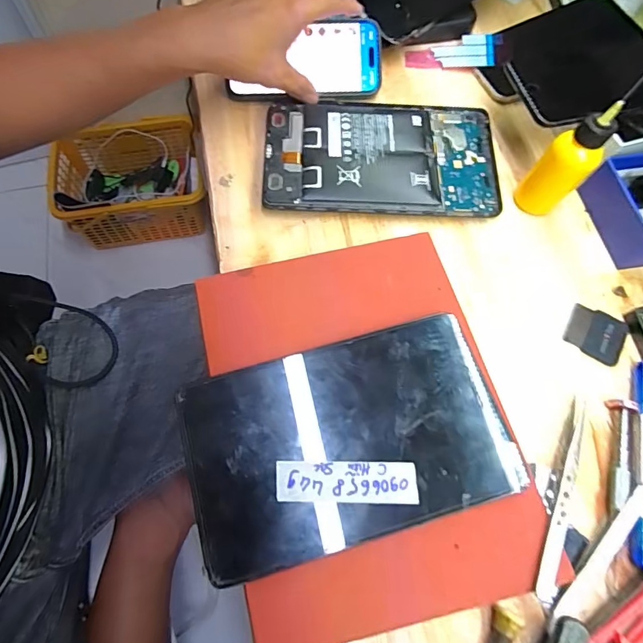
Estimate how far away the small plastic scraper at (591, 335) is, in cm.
34.3
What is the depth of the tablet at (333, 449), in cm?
29.7
